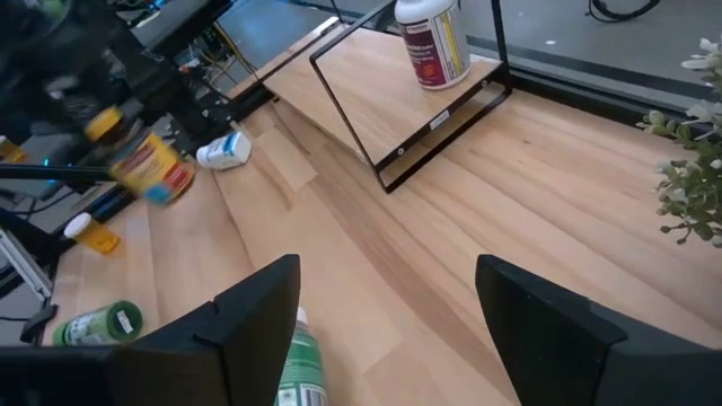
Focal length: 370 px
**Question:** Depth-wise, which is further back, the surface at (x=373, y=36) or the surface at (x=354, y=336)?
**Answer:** The surface at (x=373, y=36), I'd say.

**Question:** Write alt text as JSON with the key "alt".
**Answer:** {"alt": "Wrist-camera view over a wooden tabletop with scattered bottles, a small black-framed shelf and a leafy plant."}

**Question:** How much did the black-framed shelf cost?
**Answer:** The photo doesn't show the price of the shelf, so I can't tell.

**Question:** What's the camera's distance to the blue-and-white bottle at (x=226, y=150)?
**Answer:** Estimated at 0.596m.

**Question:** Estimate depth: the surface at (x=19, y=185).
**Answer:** 0.783m from the camera.

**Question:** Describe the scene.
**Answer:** A dark two-fingered gripper reaches over a light wooden table with several bottles and containers on the left. A small wooden shelf with a black frame holds a white container with a dark red label, and a leafy plant is at the right edge. Another dark mechanism, with a blurry yellow-labelled container near it, is at the upper left.

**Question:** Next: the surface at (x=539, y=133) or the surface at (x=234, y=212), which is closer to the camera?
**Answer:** Should be the surface at (x=539, y=133).

